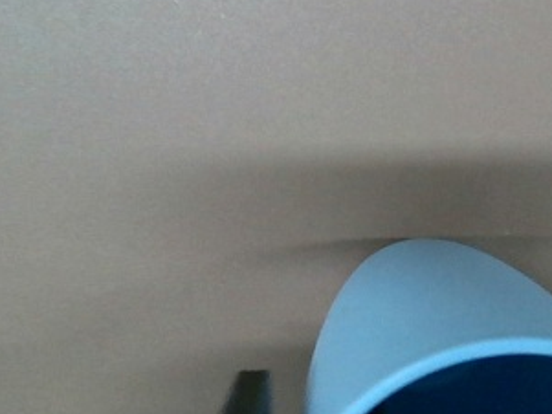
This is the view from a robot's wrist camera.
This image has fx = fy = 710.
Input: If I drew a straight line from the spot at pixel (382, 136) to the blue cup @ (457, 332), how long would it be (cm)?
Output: Looks like 9.7cm.
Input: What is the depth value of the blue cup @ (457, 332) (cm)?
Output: Its depth is about 13.8cm.
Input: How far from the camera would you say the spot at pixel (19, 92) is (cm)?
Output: I'd estimate 22.5cm.
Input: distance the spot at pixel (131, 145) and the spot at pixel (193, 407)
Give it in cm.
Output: Approximately 9.0cm.
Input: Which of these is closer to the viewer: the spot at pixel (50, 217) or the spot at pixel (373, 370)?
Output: The spot at pixel (373, 370) is closer.
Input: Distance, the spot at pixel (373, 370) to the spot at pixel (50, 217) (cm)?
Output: Straight line: 13.6cm.
